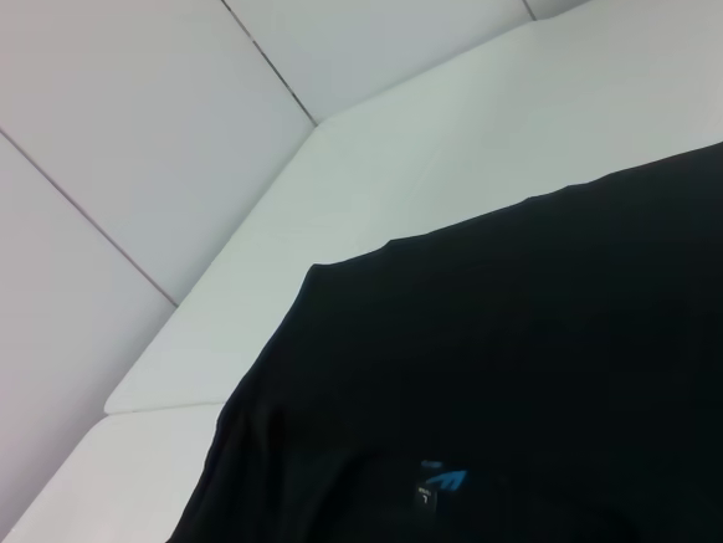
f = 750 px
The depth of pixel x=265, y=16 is 110.4 cm.
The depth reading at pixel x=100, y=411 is 93.9 cm.
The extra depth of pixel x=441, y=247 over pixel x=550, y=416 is 22.5 cm.
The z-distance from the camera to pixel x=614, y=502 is 36.1 cm.
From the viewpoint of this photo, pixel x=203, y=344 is 84.9 cm away.
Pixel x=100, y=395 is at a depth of 94.2 cm.
